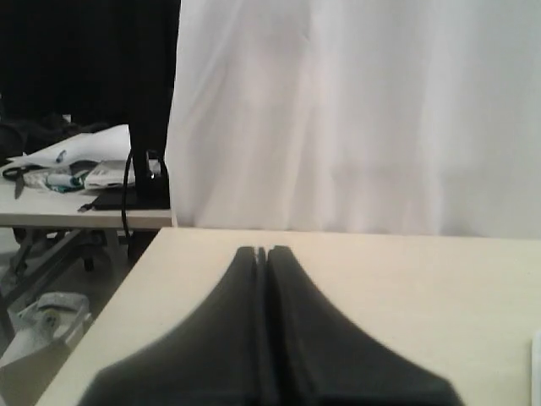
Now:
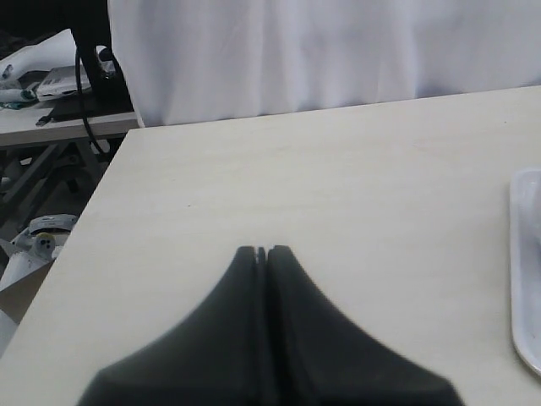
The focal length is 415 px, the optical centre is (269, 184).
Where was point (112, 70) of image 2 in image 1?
[157, 169]
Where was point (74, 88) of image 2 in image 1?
[119, 181]
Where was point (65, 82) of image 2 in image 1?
[112, 175]
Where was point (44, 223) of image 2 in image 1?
[54, 300]
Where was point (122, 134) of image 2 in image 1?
[156, 229]
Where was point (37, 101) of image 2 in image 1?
[82, 188]
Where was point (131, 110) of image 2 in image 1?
[168, 208]
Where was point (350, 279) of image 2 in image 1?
out of view
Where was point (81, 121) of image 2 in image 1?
[119, 212]
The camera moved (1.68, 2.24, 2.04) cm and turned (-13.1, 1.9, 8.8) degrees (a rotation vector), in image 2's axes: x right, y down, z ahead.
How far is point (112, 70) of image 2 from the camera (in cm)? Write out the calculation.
In image 1: (157, 169)
Lens distortion: small
With the camera's turn undone = (157, 169) rotated by (13.1, -1.9, -8.8) degrees = (130, 91)
Shift in y = 91 − 70 = 21 px
Pixels from centre = 91 − 184 = -93 px
Depth = (focal length × move down − pixels from centre × move ahead) ÷ shift = (415 × 2.24 − (-93) × 2.04) ÷ 21 = (929.6 − (-189.72)) ÷ 21 = 1119.32 ÷ 21 = 53.3 cm
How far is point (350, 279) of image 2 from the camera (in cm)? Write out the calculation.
In image 1: out of view, so can't triangulate
Depth by eye ≈ 33.7 cm
